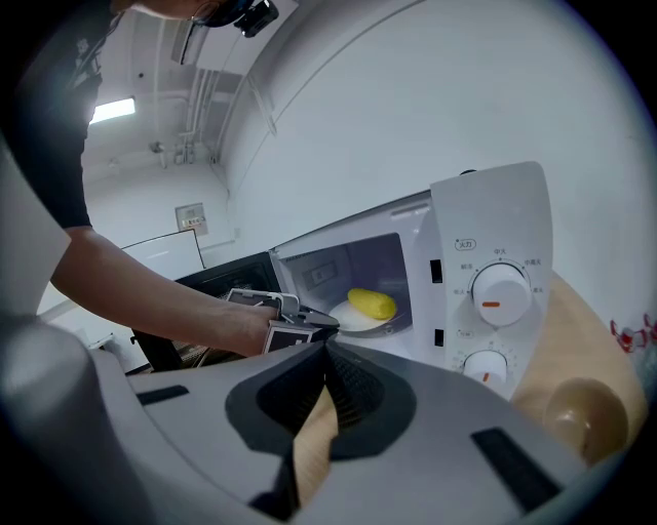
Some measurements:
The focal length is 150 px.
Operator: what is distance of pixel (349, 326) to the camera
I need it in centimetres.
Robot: 26.8
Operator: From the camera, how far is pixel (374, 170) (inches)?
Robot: 25.2
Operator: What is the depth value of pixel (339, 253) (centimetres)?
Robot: 48.0
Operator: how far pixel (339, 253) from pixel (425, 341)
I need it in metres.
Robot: 0.362
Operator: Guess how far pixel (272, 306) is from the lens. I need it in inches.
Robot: 8.2
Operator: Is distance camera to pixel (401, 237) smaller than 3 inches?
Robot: no
